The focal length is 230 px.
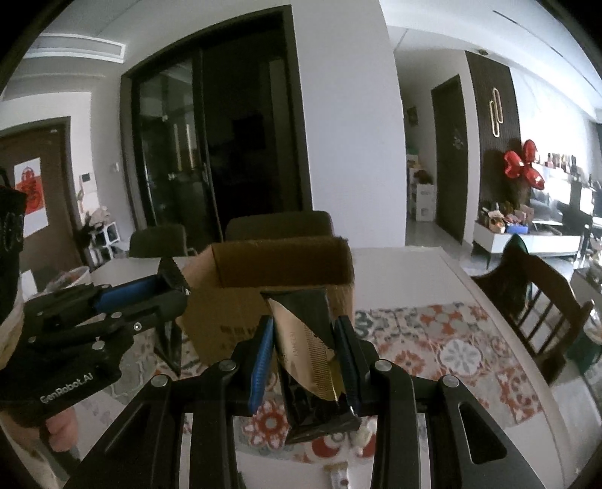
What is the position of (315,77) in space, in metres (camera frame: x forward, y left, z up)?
(1.070, -0.066, 1.083)

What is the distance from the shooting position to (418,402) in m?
0.062

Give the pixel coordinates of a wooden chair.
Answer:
(546, 312)

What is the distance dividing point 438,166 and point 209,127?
3.046 m

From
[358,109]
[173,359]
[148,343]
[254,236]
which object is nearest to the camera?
[173,359]

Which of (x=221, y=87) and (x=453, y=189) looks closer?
(x=221, y=87)

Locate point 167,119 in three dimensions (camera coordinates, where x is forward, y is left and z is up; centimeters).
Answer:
(135.6, 108.8, 110.9)

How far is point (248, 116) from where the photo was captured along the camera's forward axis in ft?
4.505

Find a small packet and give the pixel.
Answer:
[339,478]

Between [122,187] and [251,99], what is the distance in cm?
133.7

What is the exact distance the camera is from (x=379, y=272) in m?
0.549

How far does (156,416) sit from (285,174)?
1.607 metres

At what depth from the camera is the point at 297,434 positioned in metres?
0.085

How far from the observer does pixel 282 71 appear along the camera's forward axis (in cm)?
121.4

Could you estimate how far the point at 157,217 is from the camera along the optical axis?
173.0 cm

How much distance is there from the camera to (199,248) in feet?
5.922

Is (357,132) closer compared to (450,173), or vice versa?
(357,132)

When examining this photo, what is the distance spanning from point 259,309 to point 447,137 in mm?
3374

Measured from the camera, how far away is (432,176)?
3.038 m
